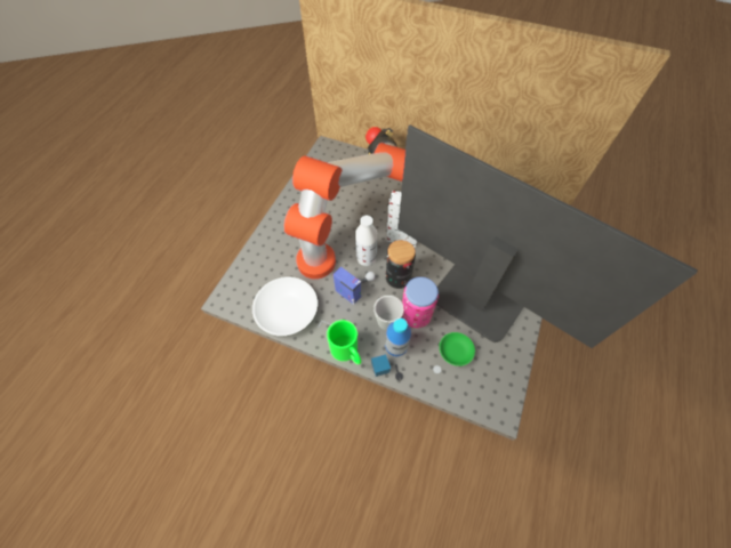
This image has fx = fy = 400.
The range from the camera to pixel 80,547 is 157.7 centimetres.
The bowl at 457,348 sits 102.7 centimetres from the camera.
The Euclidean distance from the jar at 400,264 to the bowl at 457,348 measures 26.3 centimetres.
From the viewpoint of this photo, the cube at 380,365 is 97.1 centimetres away.
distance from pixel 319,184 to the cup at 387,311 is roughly 37.9 centimetres
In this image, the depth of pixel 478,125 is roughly 115.5 centimetres.
